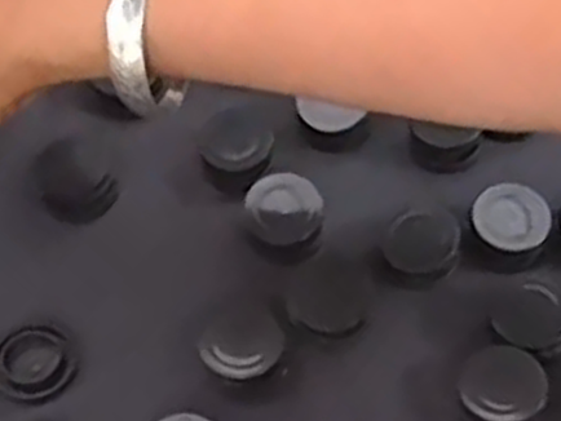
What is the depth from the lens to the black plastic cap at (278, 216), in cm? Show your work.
Edges: (243, 208), (323, 208)
Physical size across the line of sight ≈ 3.4 cm
Size in pixels = 323 − 243 = 80 px
Focal length ≈ 1010 px
Depth = focal length × physical size ÷ size in pixels = 1010 × 3.4 ÷ 80 = 42.9 cm
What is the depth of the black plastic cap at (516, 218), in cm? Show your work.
Edges: (471, 218), (552, 218)
Physical size across the line of sight ≈ 3.5 cm
Size in pixels = 552 − 471 = 81 px
Depth = focal length × physical size ÷ size in pixels = 1010 × 3.5 ÷ 81 = 43.6 cm
